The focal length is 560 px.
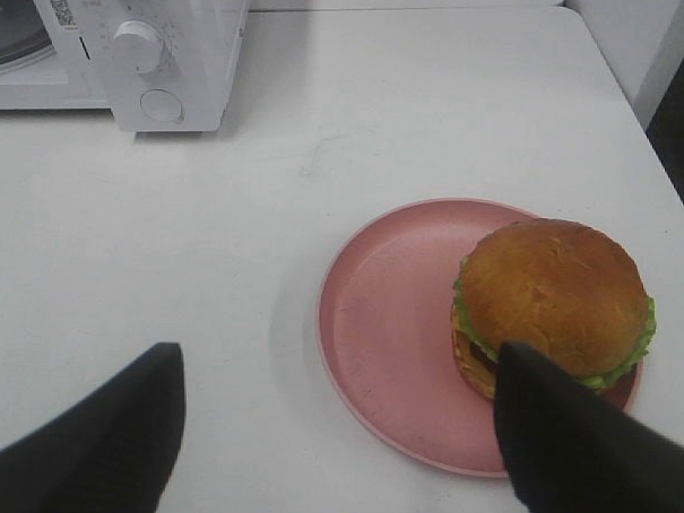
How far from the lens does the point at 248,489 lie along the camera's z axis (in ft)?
1.12

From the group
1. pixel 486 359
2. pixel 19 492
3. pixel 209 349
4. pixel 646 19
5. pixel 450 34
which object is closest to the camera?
pixel 19 492

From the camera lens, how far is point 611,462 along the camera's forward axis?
79 mm

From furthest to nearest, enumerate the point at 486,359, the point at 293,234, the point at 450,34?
the point at 450,34 > the point at 293,234 > the point at 486,359

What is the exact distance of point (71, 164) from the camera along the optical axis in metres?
0.52

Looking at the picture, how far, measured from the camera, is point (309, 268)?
44.0cm

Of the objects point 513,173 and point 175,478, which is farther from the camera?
point 513,173

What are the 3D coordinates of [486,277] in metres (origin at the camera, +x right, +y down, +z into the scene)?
(0.080, 0.011, 0.312)

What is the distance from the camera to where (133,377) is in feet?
0.32

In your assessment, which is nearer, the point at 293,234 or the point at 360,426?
the point at 360,426

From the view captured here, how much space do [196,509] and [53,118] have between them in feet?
1.35

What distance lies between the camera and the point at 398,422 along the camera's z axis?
358 millimetres

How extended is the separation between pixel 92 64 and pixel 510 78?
0.40 m

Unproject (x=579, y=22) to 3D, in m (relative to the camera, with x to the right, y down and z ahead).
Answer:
(0.274, -0.271, 0.649)

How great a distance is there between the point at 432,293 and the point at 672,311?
170mm

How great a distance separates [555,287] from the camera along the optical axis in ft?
0.95

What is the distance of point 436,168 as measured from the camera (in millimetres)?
504

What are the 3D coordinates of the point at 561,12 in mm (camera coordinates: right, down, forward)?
(258, -287, 661)

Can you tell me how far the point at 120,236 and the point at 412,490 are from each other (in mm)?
298

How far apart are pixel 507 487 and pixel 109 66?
0.43 m

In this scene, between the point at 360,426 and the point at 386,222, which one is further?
the point at 386,222

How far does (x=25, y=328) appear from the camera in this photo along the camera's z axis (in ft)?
1.36

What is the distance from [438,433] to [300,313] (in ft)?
0.42
